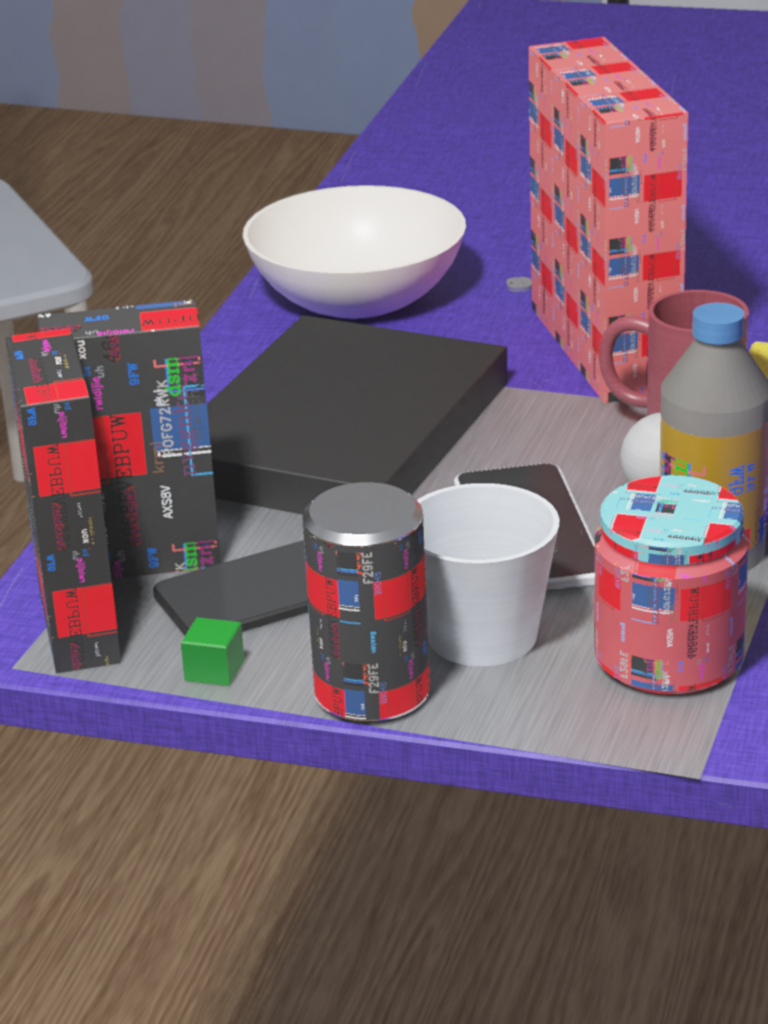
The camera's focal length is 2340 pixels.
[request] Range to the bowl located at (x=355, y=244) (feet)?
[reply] 6.1 ft
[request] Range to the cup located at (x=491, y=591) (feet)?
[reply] 4.3 ft
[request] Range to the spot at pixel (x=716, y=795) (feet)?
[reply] 4.1 ft
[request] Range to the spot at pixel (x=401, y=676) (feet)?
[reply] 4.3 ft
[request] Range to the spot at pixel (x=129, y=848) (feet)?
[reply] 8.7 ft
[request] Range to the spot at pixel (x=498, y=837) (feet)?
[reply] 8.6 ft
